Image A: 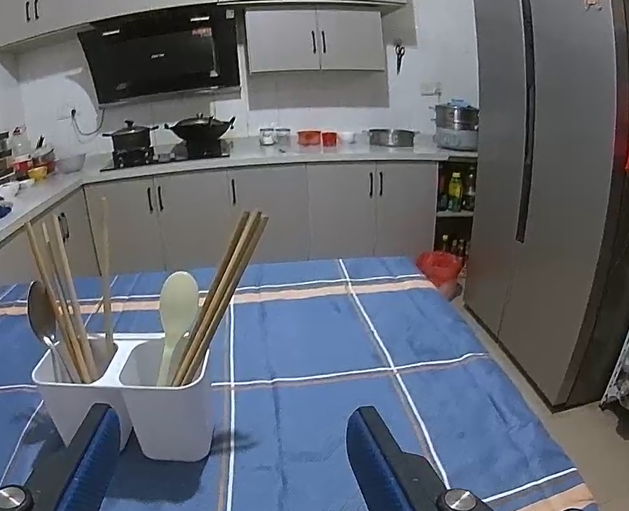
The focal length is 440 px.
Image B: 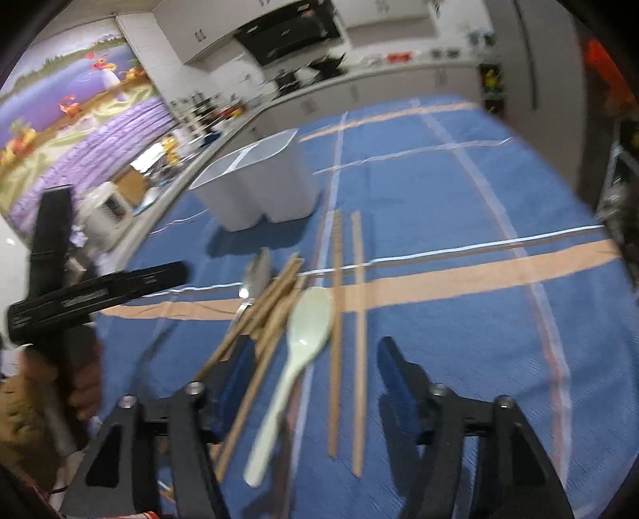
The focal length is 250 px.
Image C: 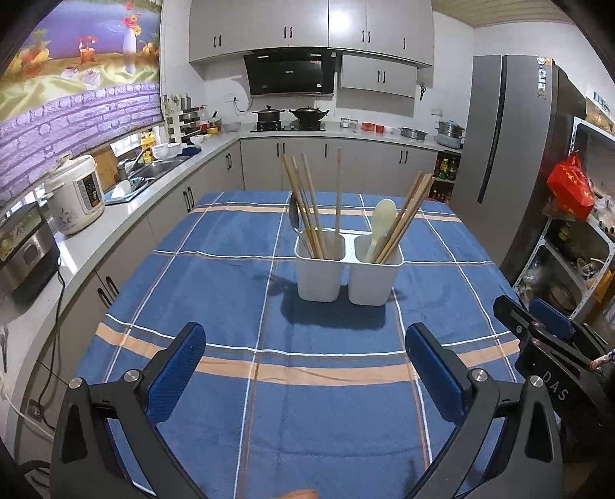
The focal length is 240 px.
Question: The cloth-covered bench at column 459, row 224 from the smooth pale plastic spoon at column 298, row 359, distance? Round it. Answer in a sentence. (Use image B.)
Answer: The distance is about 0.2 meters.

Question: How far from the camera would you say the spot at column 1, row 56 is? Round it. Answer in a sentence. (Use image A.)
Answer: I'd estimate 2.0 meters.

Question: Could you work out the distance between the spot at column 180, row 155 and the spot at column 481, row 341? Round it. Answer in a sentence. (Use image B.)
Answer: That's roughly 2.0 meters.

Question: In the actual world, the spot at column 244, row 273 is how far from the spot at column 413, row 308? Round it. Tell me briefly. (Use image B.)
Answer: roughly 0.2 meters

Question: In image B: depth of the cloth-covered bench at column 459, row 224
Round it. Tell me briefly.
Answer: Estimated at 0.2 meters.

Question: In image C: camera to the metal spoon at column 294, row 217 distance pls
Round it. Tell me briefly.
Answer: 0.3 meters, roughly.

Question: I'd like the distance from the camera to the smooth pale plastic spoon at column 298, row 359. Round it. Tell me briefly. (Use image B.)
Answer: Estimated at 0.2 meters.

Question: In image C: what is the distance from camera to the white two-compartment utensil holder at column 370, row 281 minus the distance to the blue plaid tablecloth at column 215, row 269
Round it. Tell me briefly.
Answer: -0.1 meters, approximately.

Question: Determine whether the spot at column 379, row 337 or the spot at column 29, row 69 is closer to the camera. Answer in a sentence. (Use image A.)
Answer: That would be the spot at column 379, row 337.

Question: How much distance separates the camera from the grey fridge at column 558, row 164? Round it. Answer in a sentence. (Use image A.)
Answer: It's roughly 1.4 meters from the lens.

